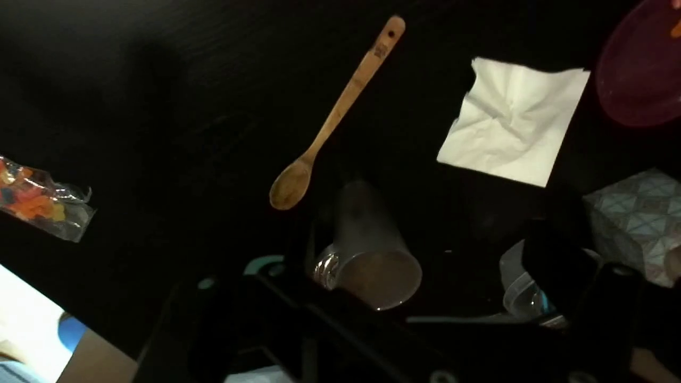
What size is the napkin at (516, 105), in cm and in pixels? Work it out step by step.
True span: about 15.1 cm
Edge pixels: (491, 174), (530, 68)
Apparent span = sqrt((530 - 491)^2 + (174 - 68)^2) = 113 px
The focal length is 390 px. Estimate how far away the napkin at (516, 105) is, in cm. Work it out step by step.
Distance = focal length * true span / apparent span = 390 * 15.1 / 113 = 52.1 cm
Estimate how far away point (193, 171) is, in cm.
53.7
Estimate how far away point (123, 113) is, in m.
0.486
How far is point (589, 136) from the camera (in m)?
0.557
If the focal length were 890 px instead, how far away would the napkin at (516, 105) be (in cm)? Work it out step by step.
Distance = focal length * true span / apparent span = 890 * 15.1 / 113 = 118.9 cm
